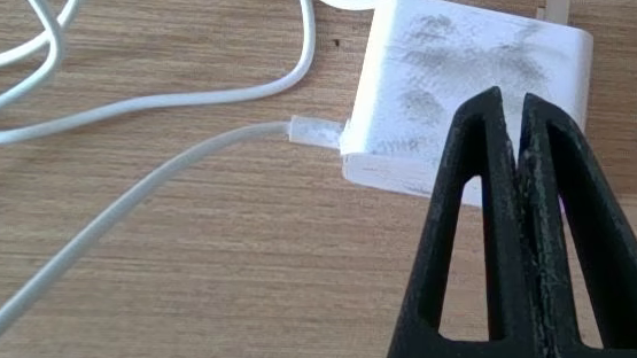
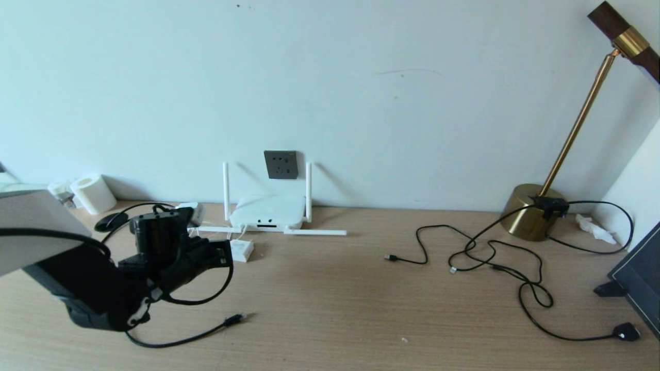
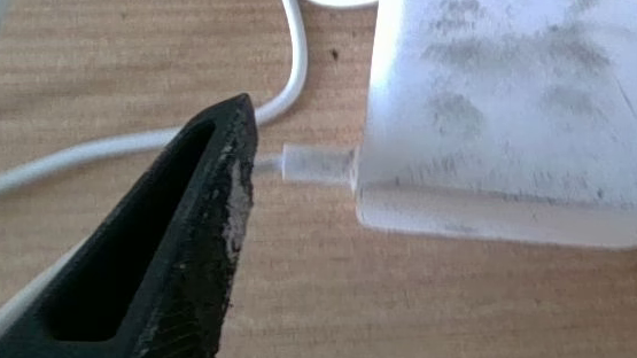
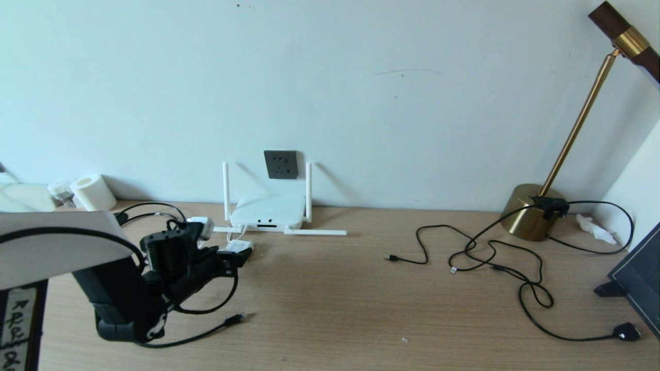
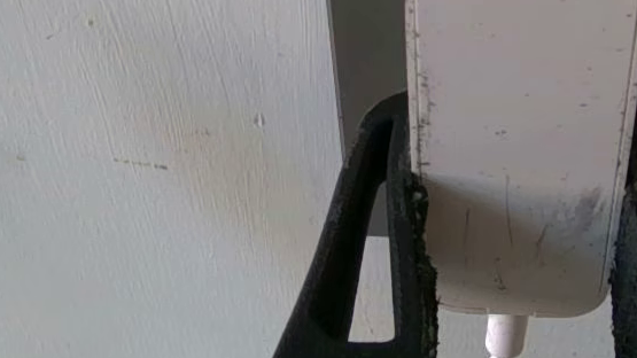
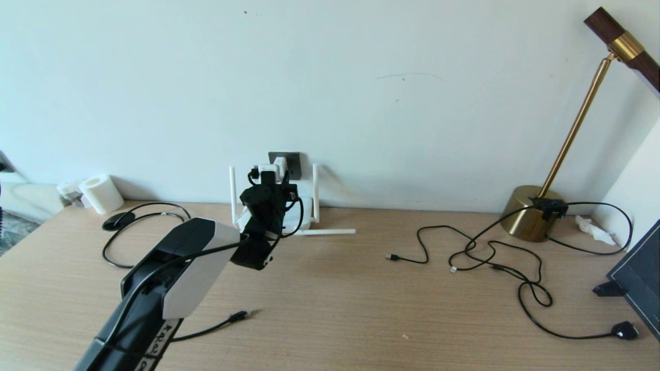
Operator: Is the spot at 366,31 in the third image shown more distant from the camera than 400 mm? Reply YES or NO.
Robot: NO
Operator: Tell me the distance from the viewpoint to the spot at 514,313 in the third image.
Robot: About 147 mm from the camera.
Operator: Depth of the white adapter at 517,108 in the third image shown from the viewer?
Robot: I'd estimate 131 mm.
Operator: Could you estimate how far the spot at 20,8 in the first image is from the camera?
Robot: Roughly 220 mm from the viewpoint.
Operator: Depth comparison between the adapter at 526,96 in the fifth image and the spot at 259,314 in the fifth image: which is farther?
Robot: The spot at 259,314 in the fifth image is the farther one.
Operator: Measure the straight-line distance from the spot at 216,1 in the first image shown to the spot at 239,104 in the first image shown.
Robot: About 32 mm, straight-line.
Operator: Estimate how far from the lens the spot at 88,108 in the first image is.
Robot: It's about 211 mm away.
